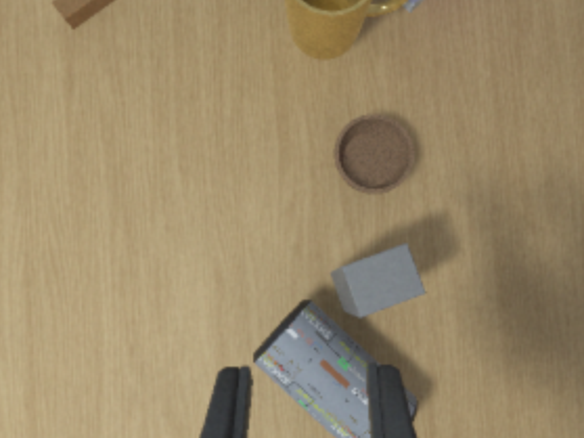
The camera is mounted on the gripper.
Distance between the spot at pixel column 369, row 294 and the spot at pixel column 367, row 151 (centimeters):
16
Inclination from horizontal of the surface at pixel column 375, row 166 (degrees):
0
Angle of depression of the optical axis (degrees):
82
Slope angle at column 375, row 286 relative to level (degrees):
0
